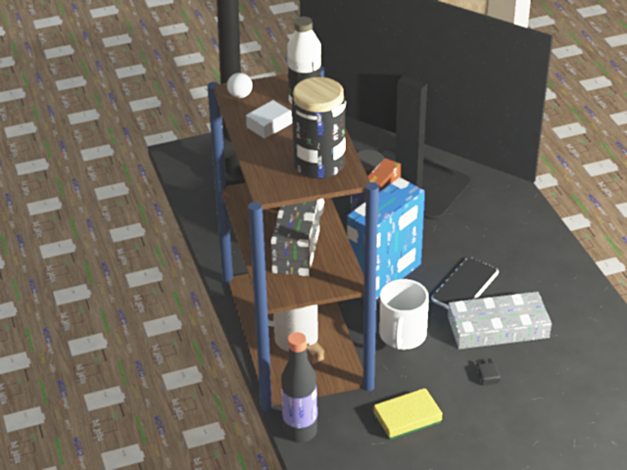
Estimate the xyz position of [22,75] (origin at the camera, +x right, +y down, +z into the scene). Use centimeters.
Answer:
(-101.2, -55.3, 463.9)

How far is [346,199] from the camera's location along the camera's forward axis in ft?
9.45

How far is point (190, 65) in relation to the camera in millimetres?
4675

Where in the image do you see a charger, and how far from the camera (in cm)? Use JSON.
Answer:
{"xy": [488, 373], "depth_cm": 245.8}

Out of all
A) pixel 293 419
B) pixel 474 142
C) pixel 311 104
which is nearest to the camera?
pixel 311 104

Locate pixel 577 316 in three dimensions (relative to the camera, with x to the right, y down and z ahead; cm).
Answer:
(51.3, 15.9, 259.6)

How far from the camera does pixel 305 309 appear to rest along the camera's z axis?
2.46 meters

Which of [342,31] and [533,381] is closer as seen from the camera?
[533,381]

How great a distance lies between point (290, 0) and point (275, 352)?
270.5cm

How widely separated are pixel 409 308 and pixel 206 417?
1022mm

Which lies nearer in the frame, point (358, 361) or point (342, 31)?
point (358, 361)

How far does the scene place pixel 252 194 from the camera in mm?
2143

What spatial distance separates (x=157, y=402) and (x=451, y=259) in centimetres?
108.9

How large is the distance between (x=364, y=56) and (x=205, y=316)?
1.19m

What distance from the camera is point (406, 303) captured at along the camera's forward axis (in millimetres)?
2576

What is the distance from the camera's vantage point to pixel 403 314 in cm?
247.8

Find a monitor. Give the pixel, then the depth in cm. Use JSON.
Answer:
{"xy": [438, 85], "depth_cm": 270.5}

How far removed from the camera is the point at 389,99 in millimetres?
2800

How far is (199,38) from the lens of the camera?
15.760 ft
